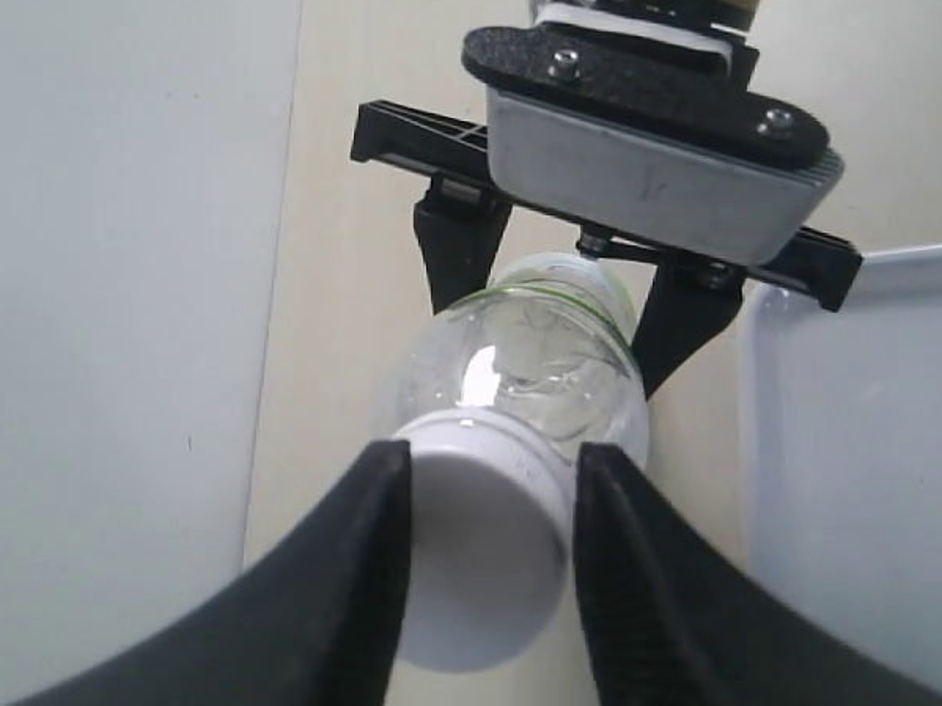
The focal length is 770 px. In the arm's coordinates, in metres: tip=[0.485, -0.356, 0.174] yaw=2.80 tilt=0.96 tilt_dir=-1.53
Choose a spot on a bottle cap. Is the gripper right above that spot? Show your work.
Bottle cap: pixel (472, 582)
Going straight down, the gripper lands at: (503, 500)
Offset right in the image ≈ -0.002 m
Offset up in the image ≈ -0.012 m
Image right, in the arm's axes = (cos(yaw), sin(yaw)) = (cos(2.80), sin(2.80)) = (-0.942, 0.335)
Image up, in the arm's axes = (-sin(yaw), cos(yaw)) = (-0.335, -0.942)
Move = offset right · image right + offset up · image up = -0.002 · (-0.942, 0.335) + (-0.012) · (-0.335, -0.942) = (0.006, 0.011) m
Target = tip + move = (0.485, -0.356) + (0.006, 0.011) = (0.491, -0.345) m
Distance to move = √(0.006² + 0.011²) = 0.013 m
Lined up (within 0.02 m)? 0.013 < 0.02, so yes
